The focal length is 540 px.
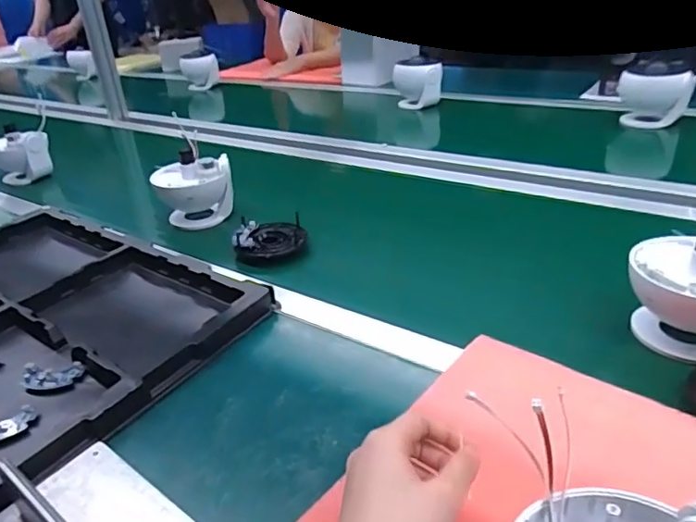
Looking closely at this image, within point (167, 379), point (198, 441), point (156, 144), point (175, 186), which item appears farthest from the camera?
point (156, 144)

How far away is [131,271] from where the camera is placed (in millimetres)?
707

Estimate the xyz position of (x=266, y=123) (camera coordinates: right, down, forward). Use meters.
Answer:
(-0.288, -0.480, 1.872)

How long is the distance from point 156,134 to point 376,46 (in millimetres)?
680

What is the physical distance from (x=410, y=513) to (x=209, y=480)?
0.643ft

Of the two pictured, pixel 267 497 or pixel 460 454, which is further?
pixel 267 497

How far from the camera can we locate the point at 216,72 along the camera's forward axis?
169.5 cm

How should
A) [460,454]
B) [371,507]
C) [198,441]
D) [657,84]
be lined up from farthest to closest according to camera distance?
[657,84] > [198,441] > [460,454] > [371,507]

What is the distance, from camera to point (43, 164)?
3.398 feet

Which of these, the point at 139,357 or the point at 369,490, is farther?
the point at 139,357

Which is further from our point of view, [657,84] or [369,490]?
[657,84]

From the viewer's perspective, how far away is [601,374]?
2.059 ft

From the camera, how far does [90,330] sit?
0.587 m

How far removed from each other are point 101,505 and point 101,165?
4.064ft

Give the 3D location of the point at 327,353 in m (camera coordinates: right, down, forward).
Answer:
(-0.022, 0.094, 0.552)

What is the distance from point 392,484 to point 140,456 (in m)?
0.242

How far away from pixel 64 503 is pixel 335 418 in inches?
8.69

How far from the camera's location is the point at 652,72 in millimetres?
1082

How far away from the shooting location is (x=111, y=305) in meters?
0.647

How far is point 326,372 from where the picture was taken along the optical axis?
1.722ft

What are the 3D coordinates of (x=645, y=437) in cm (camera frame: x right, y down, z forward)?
(23.0, 13.7, 43.7)

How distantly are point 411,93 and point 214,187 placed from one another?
69.9cm

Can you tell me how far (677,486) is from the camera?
410 millimetres
